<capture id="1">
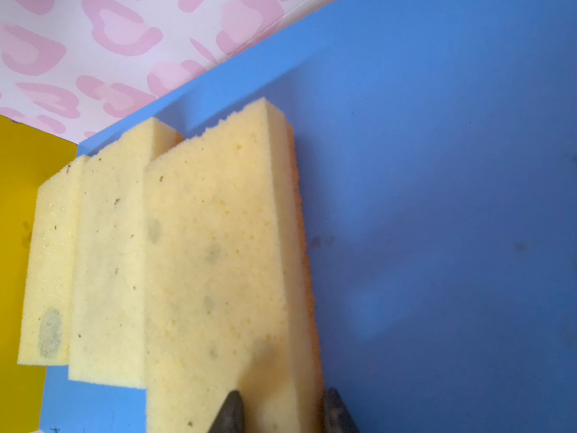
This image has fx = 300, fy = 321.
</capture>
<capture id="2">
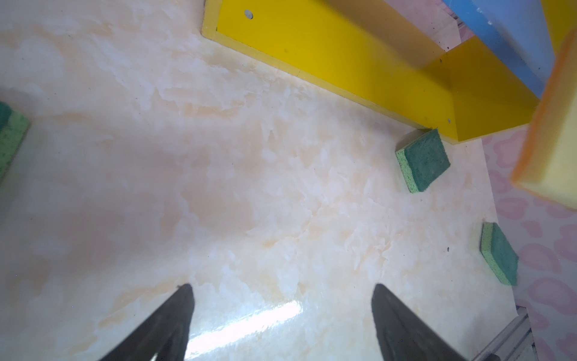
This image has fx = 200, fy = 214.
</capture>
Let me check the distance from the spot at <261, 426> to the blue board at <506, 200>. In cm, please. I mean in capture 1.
~9.0 centimetres

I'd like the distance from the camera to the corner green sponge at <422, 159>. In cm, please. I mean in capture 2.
~32.7 centimetres

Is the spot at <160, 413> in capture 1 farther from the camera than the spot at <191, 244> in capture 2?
nope

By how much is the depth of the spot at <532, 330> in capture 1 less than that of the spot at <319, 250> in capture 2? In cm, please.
15.7 centimetres

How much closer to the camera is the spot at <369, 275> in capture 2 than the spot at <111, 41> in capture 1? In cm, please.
4.3 centimetres

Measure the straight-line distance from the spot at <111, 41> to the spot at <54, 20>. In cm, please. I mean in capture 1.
~4.6 centimetres

